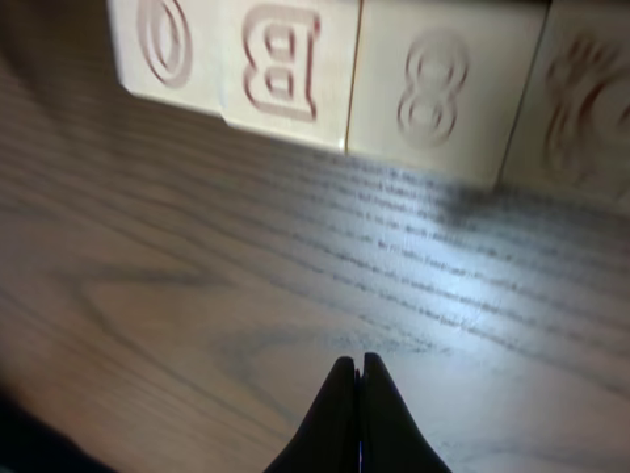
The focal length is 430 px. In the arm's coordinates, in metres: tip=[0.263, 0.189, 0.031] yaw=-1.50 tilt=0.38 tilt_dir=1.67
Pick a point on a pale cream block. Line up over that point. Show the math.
Pale cream block: at (163, 28)
Spot straight below the gripper: (404, 290)
Offset right in the image ≈ -0.049 m
Offset up in the image ≈ 0.073 m
Image right, in the arm's axes = (cos(yaw), sin(yaw)) = (cos(-1.50), sin(-1.50)) = (0.071, -0.997)
Image up, in the arm's axes = (-sin(yaw), cos(yaw)) = (0.997, 0.071)
Move = offset right × image right + offset up × image up = -0.049 × (0.071, -0.997) + 0.073 × (0.997, 0.071) = (0.069, 0.054) m
Goal = tip + move = (0.263, 0.189) + (0.069, 0.054) = (0.332, 0.243) m
Distance to move = √(0.069² + 0.054²) = 0.088 m
Lined up before the move (within 0.02 m)? 0.088 ≥ 0.02, so no
